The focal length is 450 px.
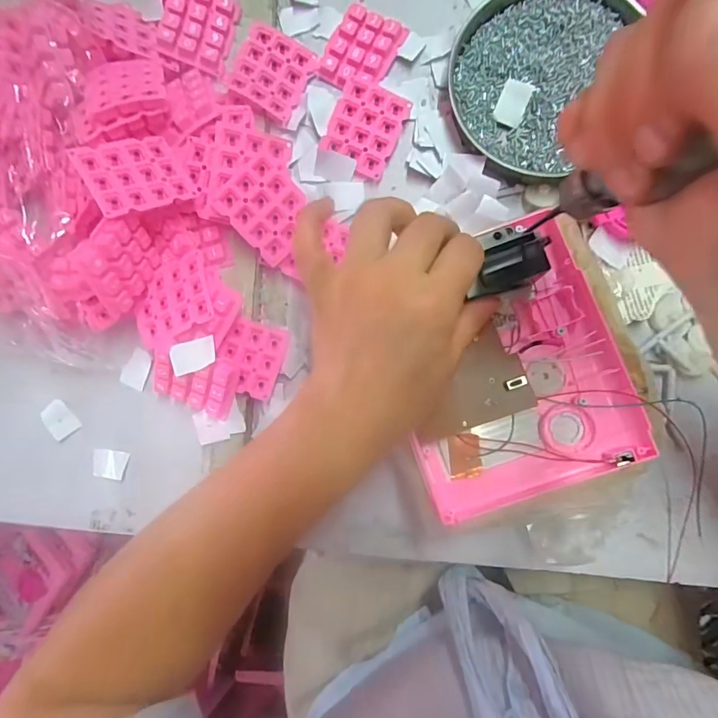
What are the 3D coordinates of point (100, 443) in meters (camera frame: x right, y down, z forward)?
(-0.193, 0.063, 0.333)

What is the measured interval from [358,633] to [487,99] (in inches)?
16.55

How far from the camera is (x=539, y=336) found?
283 mm

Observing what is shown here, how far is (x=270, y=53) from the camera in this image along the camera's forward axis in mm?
324

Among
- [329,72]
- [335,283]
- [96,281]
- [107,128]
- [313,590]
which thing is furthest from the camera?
[313,590]

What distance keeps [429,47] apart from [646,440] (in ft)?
1.01

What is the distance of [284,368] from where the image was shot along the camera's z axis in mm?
319

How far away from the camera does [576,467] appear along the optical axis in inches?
10.76

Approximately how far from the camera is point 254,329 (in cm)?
31.3

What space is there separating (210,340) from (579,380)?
238mm

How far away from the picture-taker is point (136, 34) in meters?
0.32

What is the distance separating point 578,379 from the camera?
0.915 ft

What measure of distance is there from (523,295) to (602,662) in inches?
8.26

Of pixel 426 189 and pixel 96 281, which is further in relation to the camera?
pixel 426 189

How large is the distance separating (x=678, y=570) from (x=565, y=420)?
5.35 inches

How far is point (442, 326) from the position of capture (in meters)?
0.21

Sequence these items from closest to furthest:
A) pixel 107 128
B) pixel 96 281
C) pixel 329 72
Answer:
pixel 96 281 → pixel 107 128 → pixel 329 72

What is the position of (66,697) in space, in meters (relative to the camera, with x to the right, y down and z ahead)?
(-0.145, 0.168, 0.221)

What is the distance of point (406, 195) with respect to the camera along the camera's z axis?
0.33 metres

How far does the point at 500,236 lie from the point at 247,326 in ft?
0.58

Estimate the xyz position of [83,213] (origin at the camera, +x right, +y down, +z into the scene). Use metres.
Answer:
(-0.186, -0.098, 0.301)

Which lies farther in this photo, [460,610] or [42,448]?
[42,448]

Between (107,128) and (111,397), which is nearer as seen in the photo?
(107,128)
